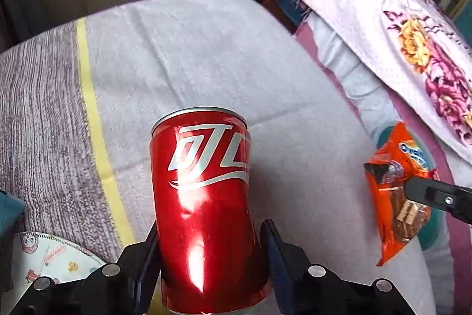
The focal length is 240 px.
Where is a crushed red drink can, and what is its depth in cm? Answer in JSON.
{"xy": [215, 265], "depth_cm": 9.0}
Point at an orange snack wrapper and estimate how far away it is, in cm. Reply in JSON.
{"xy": [401, 218], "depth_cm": 13.3}
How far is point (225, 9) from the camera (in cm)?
26.7
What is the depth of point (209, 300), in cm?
8.6
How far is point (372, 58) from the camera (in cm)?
39.6
